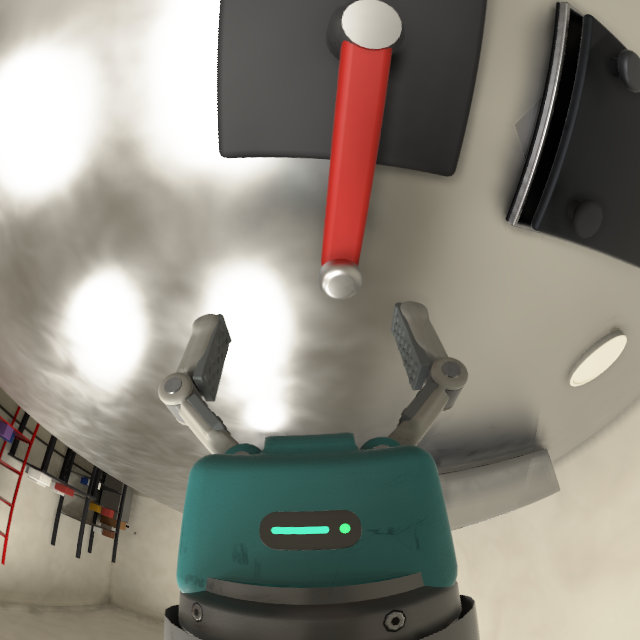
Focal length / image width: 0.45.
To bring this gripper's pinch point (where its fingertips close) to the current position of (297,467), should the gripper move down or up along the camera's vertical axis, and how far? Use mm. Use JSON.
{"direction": "down", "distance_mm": 30}

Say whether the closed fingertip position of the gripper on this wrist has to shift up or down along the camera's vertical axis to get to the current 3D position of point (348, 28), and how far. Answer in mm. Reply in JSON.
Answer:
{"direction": "up", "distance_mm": 75}

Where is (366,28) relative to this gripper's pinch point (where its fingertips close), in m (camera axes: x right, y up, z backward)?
(0.016, 0.076, 0.073)

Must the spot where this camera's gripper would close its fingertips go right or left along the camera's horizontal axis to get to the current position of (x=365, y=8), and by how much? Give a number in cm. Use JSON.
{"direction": "right", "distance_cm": 1.6}

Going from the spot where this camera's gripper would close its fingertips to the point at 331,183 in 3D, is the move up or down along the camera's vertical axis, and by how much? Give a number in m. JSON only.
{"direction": "up", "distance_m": 0.042}

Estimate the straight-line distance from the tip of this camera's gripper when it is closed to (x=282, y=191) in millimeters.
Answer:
63

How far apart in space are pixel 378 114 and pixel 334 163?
20mm

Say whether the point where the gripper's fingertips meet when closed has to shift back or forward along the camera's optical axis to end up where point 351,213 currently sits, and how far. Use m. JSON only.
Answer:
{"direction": "back", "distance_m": 0.032}

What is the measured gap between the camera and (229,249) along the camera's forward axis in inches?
5.85

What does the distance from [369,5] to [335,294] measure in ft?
0.314

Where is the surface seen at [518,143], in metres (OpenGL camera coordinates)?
(0.103, 0.091, -0.104)

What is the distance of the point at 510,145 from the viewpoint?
10.6cm

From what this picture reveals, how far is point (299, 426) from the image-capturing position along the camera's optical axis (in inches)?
11.85

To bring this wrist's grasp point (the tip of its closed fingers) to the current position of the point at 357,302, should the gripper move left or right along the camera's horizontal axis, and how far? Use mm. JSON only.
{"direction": "right", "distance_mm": 28}

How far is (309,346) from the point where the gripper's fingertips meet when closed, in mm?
89

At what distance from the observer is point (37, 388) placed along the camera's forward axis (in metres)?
0.265

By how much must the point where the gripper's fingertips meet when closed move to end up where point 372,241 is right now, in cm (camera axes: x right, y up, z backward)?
(3.2, 4.2, -2.9)

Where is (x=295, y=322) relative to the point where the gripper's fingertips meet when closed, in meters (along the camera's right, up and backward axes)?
(-0.012, -0.001, -0.069)

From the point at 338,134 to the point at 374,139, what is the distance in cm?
1.1

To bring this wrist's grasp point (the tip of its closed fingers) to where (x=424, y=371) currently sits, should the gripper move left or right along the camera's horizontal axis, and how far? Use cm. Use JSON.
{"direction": "right", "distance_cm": 3.9}
